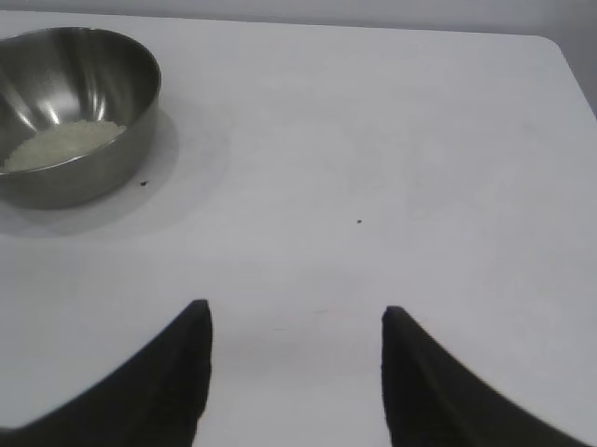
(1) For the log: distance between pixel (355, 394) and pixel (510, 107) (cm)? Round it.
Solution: 34
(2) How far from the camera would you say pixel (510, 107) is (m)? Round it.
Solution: 0.49
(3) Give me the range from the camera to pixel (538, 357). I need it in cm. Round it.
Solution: 33
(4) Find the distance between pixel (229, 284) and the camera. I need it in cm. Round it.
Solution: 36
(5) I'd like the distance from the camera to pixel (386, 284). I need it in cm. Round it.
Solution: 36
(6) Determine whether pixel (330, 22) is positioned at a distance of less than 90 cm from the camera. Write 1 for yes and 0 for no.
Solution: 1
